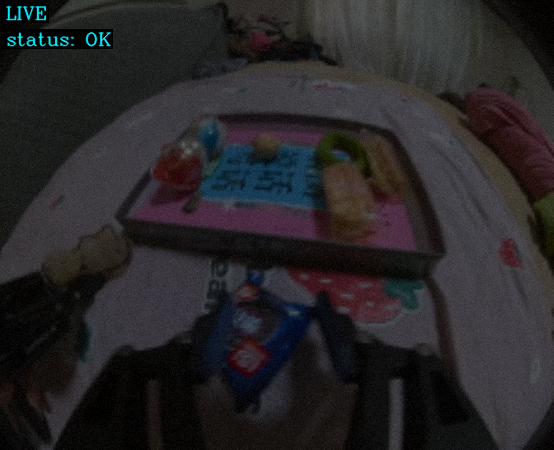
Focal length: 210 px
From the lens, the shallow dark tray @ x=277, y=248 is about 15.6 cm away.
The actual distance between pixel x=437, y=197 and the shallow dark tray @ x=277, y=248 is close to 19.5 cm.
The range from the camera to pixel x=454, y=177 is 21.4 cm.
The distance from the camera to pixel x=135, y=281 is 16.1 cm.
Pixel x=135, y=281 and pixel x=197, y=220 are 8.5 cm apart.
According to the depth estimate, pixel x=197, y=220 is 19.8 cm from the camera.
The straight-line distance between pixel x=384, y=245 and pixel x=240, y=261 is 12.2 cm.
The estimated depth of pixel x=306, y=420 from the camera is 9.7 cm.
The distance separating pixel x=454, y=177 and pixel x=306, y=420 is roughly 32.3 cm.
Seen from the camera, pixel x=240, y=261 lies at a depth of 17.3 cm.
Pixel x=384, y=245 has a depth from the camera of 16.7 cm.
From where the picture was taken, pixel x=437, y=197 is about 19.3 cm away.
